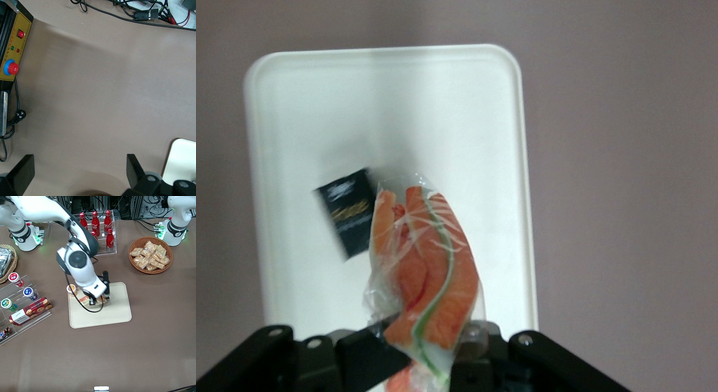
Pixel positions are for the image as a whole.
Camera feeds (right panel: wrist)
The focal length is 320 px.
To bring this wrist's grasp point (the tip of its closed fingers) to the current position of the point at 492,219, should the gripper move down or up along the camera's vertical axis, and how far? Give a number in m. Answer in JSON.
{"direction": "up", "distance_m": 0.029}

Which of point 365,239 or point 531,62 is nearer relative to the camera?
point 365,239

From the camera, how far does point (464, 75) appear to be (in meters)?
0.324

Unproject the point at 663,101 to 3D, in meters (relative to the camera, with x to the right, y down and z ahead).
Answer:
(0.226, -0.106, 0.347)

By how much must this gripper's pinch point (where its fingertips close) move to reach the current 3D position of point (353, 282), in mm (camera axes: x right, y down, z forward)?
(-99, 35, 164)

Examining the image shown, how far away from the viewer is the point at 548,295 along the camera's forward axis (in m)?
0.343

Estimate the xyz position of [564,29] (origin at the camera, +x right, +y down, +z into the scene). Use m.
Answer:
(0.111, -0.179, 0.335)

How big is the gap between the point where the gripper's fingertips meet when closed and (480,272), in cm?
18.1

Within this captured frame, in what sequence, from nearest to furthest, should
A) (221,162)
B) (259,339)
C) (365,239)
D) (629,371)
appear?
(259,339) → (365,239) → (221,162) → (629,371)

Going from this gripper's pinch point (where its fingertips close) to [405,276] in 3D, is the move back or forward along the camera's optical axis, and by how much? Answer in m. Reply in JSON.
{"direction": "back", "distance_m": 0.033}

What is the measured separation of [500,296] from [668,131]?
0.862 ft

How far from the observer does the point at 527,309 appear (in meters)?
0.340

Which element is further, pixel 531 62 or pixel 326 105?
pixel 531 62

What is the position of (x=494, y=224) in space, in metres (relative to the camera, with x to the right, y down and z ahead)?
(0.036, 0.029, 0.331)

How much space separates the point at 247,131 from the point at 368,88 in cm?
12.5

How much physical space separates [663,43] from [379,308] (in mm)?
403

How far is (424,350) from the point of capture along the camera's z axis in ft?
0.336

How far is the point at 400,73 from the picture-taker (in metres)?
0.317

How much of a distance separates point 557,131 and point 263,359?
0.316 metres

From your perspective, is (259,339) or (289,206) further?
(289,206)

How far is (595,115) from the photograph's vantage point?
0.340 meters

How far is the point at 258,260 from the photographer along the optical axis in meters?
0.309

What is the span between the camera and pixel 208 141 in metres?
0.302

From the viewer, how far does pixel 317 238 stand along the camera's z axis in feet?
1.028

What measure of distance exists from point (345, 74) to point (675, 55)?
358mm

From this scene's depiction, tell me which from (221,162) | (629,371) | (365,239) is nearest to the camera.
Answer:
(365,239)

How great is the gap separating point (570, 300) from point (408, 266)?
27.7cm
